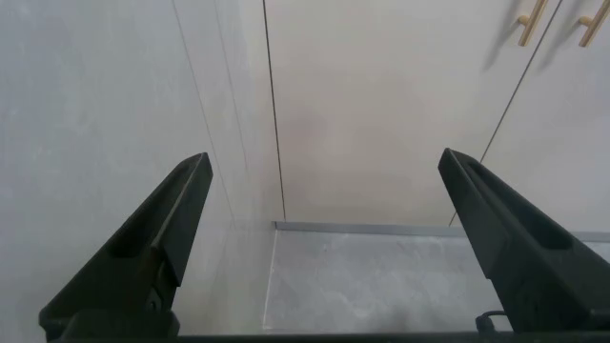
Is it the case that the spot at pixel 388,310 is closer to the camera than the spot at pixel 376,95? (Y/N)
N

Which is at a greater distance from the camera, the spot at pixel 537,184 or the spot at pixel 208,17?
the spot at pixel 537,184

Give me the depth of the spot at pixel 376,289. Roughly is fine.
74 cm

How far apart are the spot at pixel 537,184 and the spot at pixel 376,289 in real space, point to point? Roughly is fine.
42 cm

